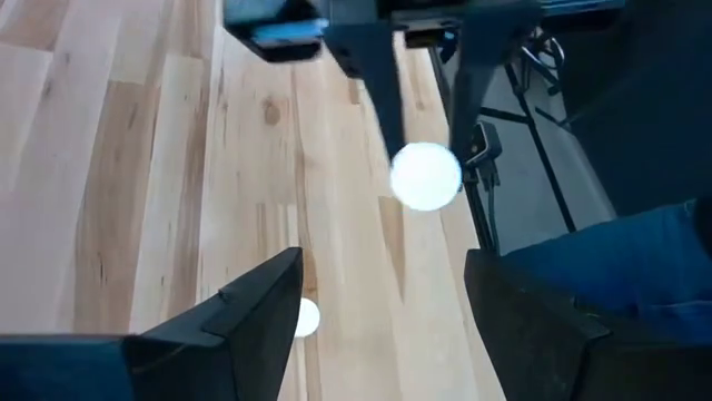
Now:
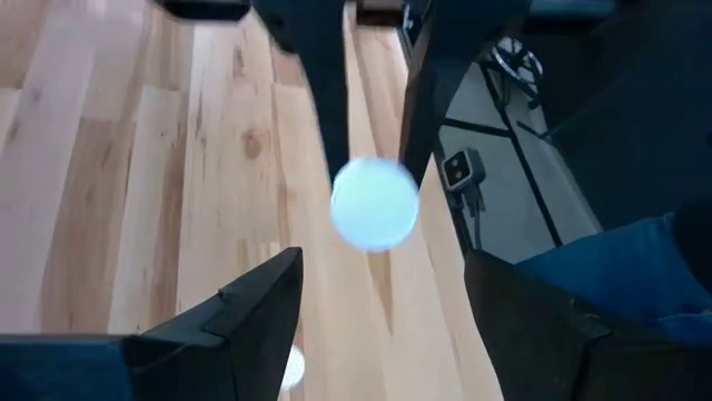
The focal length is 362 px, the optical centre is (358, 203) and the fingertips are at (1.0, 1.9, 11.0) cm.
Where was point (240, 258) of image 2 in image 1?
[259, 221]
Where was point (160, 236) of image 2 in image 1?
[183, 196]
